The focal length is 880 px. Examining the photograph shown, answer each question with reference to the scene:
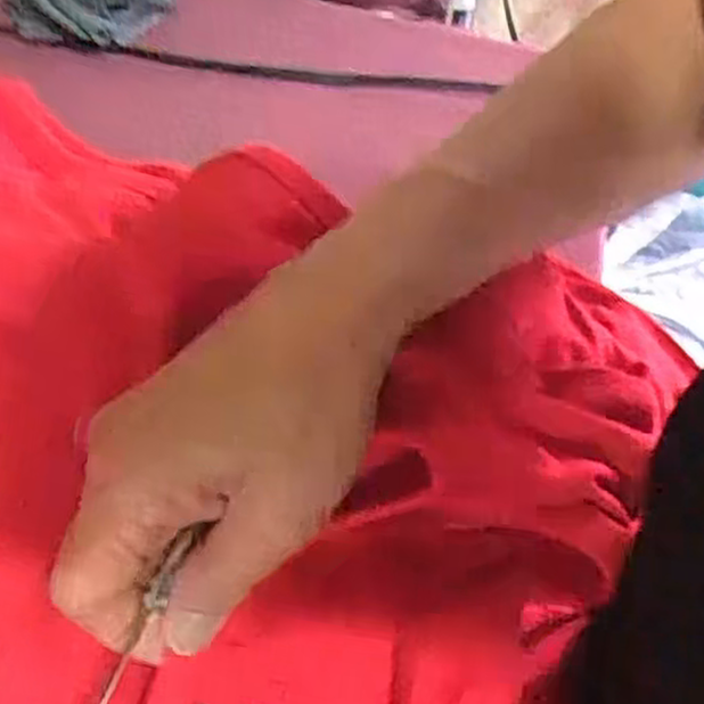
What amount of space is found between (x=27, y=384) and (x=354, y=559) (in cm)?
12.2

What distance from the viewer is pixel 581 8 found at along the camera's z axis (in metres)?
0.895

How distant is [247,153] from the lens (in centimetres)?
31.2

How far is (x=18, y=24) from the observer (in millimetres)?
536

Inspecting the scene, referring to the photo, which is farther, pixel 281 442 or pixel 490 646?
pixel 490 646

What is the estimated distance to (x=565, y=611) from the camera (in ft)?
1.005

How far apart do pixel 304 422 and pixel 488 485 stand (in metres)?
0.090

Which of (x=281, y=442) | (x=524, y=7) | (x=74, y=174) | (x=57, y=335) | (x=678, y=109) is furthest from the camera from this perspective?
(x=524, y=7)

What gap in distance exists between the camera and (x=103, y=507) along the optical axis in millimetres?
233

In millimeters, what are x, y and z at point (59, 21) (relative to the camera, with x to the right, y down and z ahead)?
(-171, -193, 530)

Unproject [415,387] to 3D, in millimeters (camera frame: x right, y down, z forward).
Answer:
(21, 12, 285)

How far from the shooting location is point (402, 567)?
299 millimetres

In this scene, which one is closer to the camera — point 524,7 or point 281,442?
point 281,442

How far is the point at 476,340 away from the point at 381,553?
8.0cm

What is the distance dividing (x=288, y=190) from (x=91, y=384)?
0.093m

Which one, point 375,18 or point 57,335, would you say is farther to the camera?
point 375,18

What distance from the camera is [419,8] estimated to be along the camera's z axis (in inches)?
25.49

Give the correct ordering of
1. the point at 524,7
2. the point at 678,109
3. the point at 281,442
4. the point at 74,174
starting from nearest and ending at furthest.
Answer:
1. the point at 281,442
2. the point at 678,109
3. the point at 74,174
4. the point at 524,7

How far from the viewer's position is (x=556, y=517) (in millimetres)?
299

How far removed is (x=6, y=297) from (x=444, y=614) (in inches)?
7.29

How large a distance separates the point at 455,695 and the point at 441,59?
45.9cm

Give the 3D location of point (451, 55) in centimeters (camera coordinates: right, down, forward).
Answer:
(6.9, -20.4, 62.1)

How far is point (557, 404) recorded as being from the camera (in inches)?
12.25
